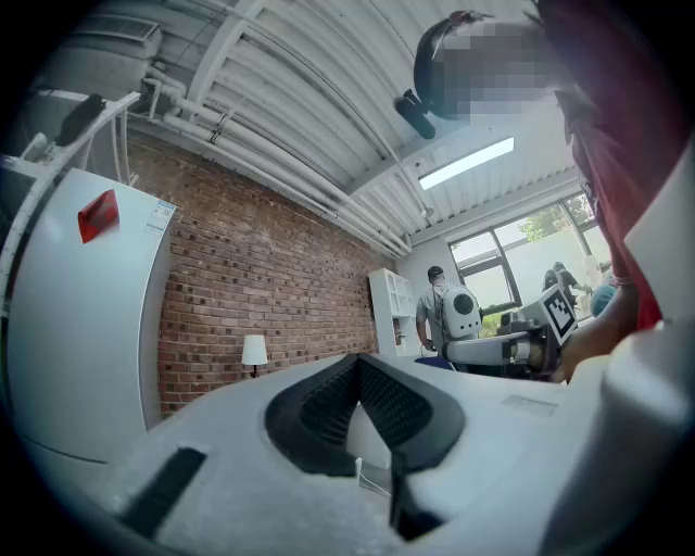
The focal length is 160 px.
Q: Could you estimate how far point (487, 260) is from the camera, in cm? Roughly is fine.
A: 258 cm.
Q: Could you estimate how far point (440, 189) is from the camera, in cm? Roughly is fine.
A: 221 cm.
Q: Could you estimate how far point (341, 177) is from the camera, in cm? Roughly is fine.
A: 195 cm.
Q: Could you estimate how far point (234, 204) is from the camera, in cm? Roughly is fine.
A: 118 cm.
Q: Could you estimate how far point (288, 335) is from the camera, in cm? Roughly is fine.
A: 126 cm.
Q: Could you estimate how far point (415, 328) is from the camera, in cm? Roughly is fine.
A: 252 cm.
